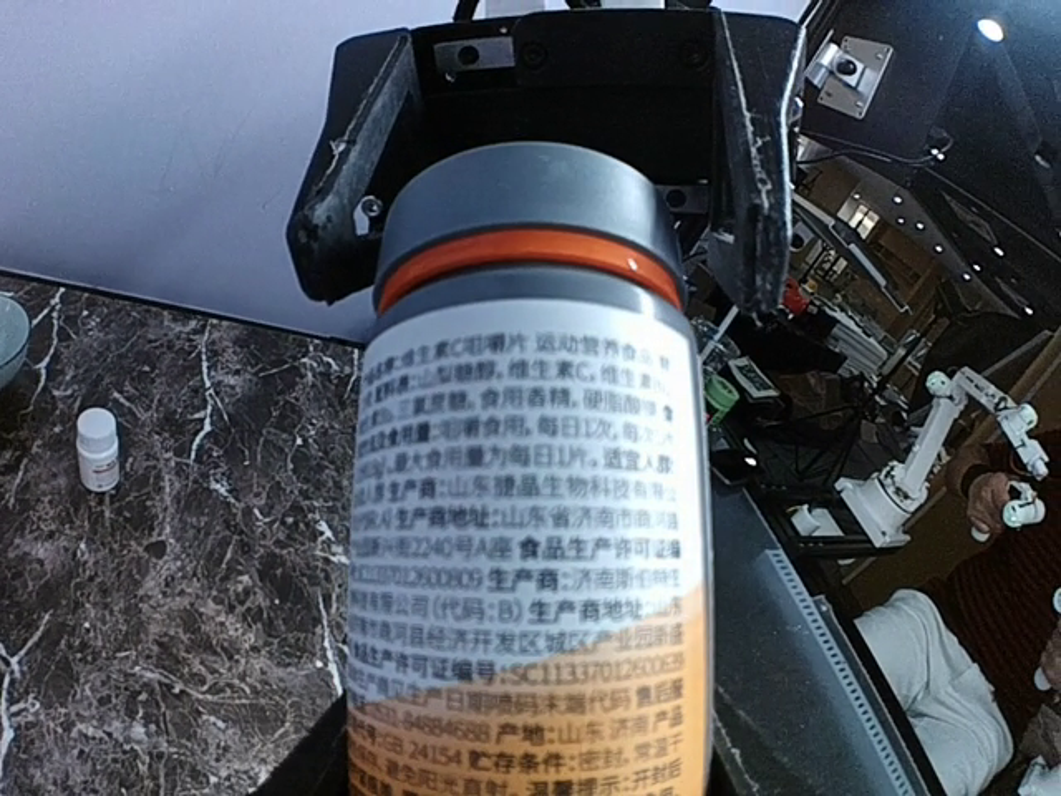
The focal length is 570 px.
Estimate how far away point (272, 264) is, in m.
0.60
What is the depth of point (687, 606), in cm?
6.2
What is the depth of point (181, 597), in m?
0.32
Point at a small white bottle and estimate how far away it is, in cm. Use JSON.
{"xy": [96, 427], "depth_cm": 31.6}
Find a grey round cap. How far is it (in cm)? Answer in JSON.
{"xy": [528, 183], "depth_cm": 7.0}
